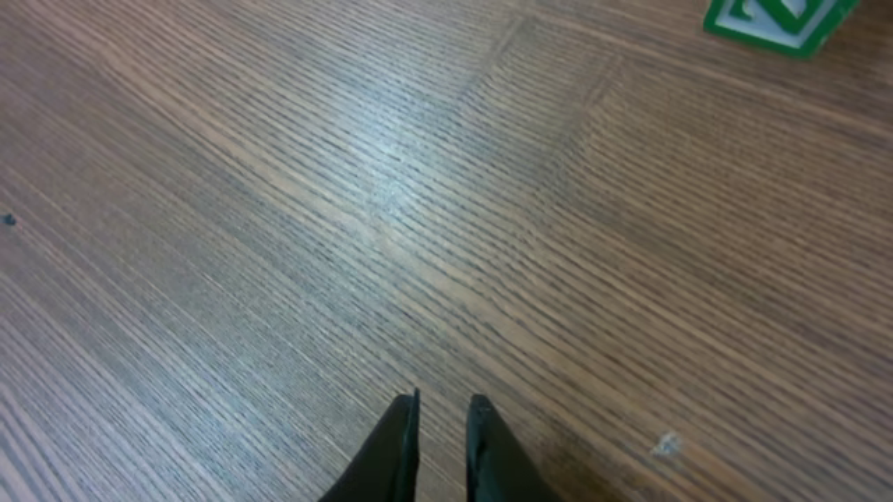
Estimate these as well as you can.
Tell me whether the jaws would still fall short of the green-faced cube at (789, 27) once pushed 10cm along their axis.
[A] Yes
[B] No
Answer: B
I'm trying to aim at the green-faced cube at (789, 27) — tell me the sideways and up/down shift.
[A] left 9.2cm and up 7.6cm
[B] left 9.2cm and down 7.6cm
[C] right 9.2cm and up 7.6cm
[D] right 9.2cm and down 7.6cm
Answer: C
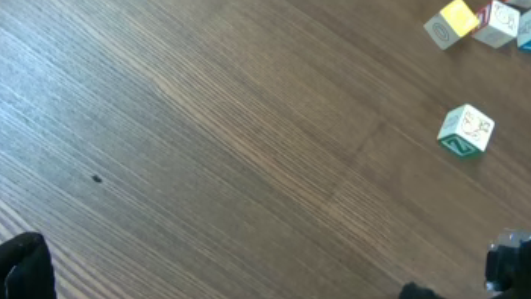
Tell me whether the jaws would still fall short of the green-marked cube at (469, 126) once pushed 20cm along their axis.
[A] No
[B] Yes
Answer: B
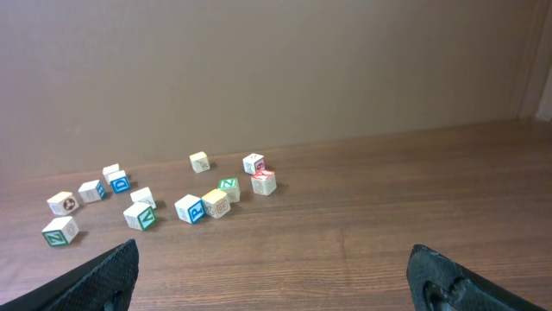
Tell me whether the jaws would still fall short of the pale wooden cube at (216, 199) once pushed 40cm along their axis.
[A] Yes
[B] No
Answer: B
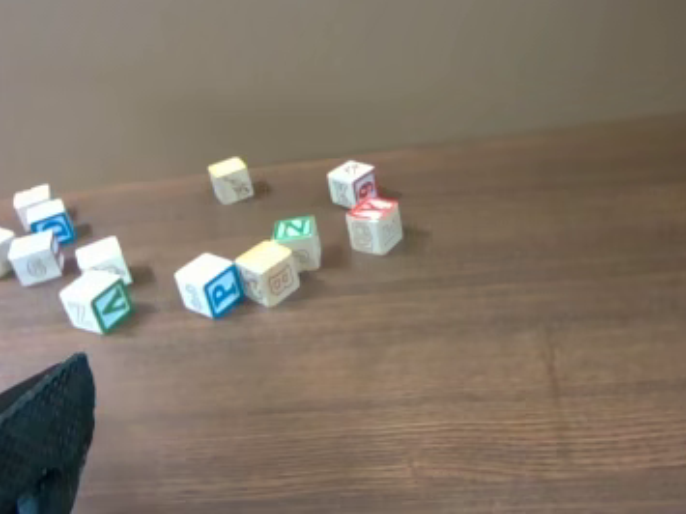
Tell me whether the jaws would still fall short of the green-faced cube at (296, 234) once pushed 20cm along their axis.
[A] Yes
[B] No
Answer: A
